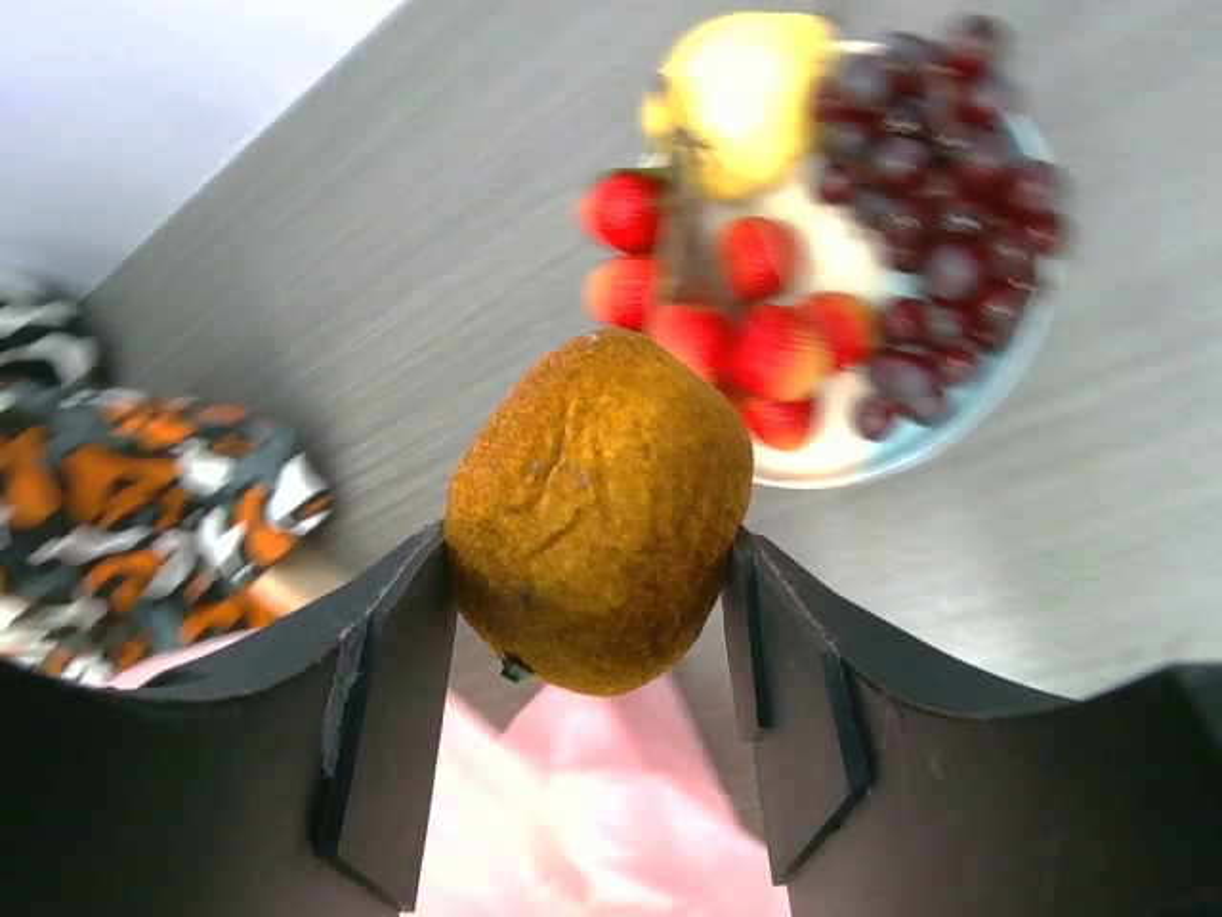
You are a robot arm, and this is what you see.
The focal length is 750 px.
Looking at the orange-brown fruit at x=600, y=495, how wide is it? Use a full sentence. Answer: Measured across, the orange-brown fruit at x=600, y=495 comes to 5.2 cm.
Find the depth of the orange-brown fruit at x=600, y=495. Use a full sentence. Answer: The orange-brown fruit at x=600, y=495 appears at a camera distance of 12.5 cm.
